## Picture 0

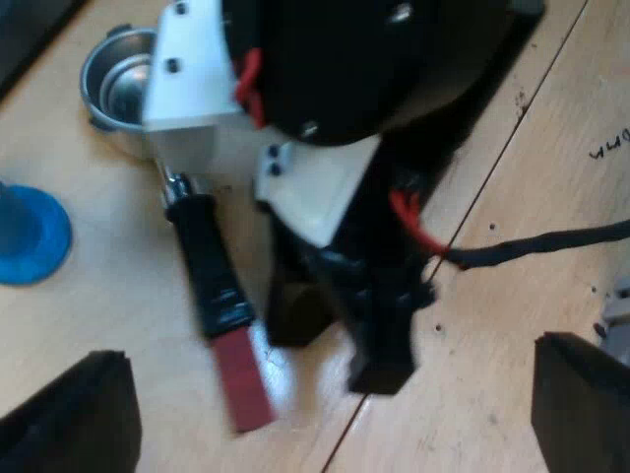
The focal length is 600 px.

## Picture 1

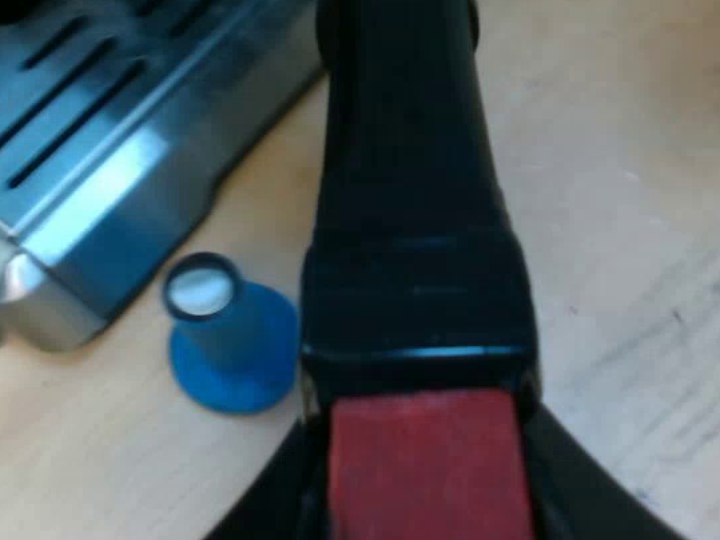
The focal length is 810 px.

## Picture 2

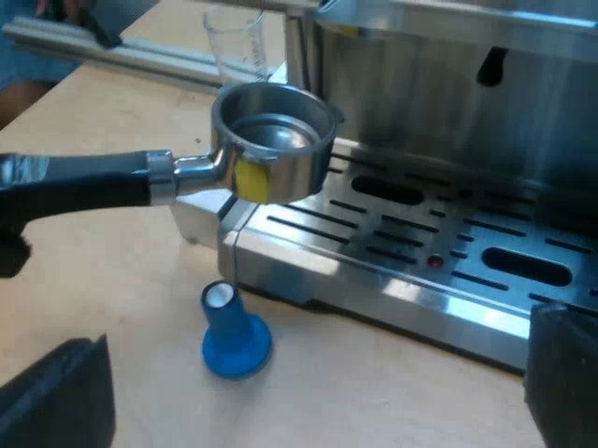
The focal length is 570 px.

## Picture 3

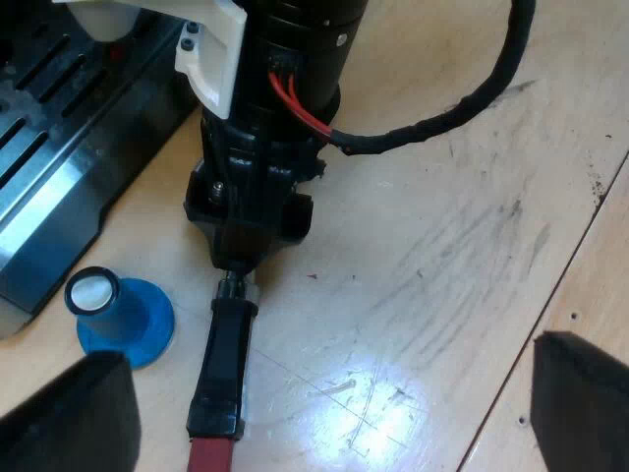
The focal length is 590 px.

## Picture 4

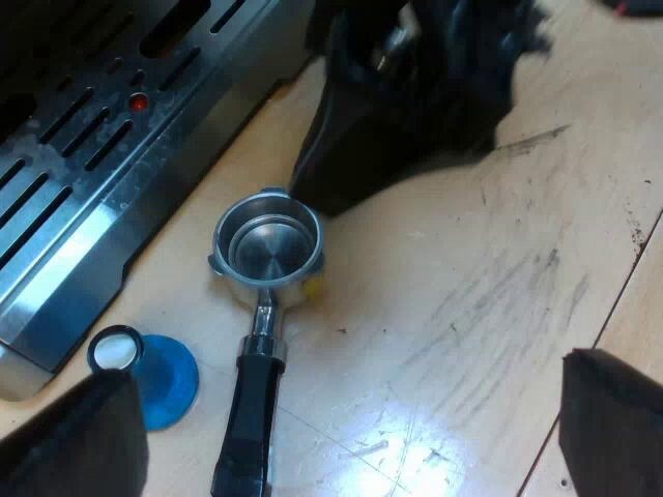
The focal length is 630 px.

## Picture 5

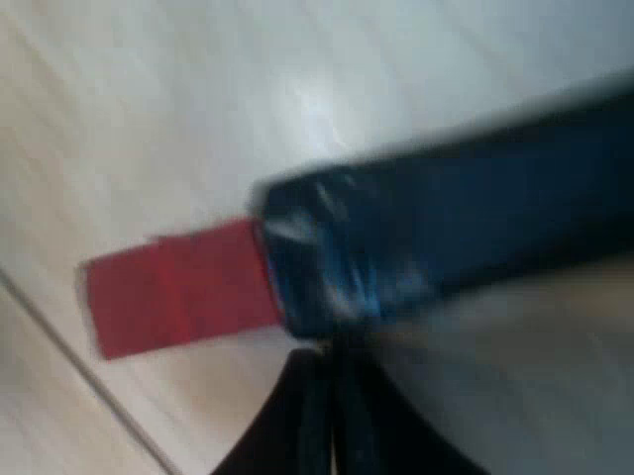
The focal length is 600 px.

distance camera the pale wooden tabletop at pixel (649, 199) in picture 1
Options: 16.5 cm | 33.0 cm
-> 33.0 cm
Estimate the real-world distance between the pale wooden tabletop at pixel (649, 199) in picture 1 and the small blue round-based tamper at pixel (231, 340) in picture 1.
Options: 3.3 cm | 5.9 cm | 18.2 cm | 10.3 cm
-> 18.2 cm
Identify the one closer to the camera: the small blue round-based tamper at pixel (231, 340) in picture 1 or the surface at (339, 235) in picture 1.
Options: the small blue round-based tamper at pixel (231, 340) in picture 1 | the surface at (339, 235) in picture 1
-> the surface at (339, 235) in picture 1
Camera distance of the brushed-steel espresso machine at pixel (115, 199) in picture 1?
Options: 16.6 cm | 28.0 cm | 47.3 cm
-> 28.0 cm
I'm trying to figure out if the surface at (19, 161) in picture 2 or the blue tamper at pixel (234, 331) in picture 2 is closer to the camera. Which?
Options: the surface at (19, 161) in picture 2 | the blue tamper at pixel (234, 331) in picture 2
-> the surface at (19, 161) in picture 2
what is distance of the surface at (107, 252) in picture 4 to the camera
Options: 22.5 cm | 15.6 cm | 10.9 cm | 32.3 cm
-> 32.3 cm
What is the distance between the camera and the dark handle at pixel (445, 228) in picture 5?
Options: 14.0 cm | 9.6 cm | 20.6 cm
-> 9.6 cm
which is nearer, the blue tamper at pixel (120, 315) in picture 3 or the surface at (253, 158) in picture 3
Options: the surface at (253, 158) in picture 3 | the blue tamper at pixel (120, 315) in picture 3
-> the surface at (253, 158) in picture 3
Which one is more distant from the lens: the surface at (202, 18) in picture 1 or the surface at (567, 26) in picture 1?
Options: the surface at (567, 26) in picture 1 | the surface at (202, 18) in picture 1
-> the surface at (567, 26) in picture 1
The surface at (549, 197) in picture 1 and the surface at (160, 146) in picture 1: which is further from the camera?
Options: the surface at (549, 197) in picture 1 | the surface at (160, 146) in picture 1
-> the surface at (549, 197) in picture 1
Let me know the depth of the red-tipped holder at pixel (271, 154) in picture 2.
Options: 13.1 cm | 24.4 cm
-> 24.4 cm
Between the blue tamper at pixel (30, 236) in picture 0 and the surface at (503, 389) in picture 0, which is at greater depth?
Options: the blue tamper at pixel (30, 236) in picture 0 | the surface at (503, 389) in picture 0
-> the surface at (503, 389) in picture 0
